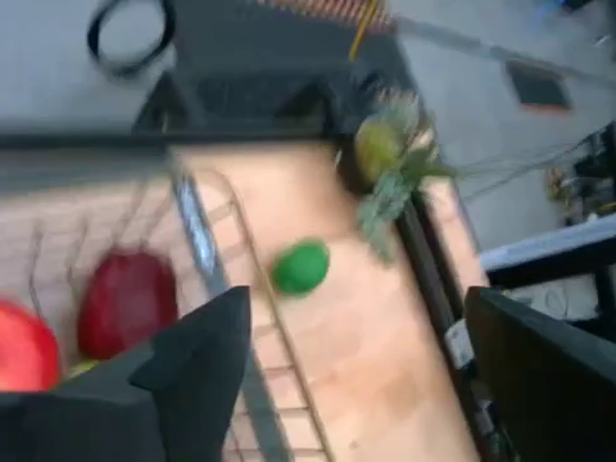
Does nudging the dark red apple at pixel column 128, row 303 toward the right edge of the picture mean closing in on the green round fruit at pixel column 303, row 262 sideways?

yes

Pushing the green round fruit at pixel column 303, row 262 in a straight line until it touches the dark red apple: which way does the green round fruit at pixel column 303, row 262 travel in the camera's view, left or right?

left

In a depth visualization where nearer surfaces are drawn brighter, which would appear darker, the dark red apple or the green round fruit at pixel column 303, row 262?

the green round fruit

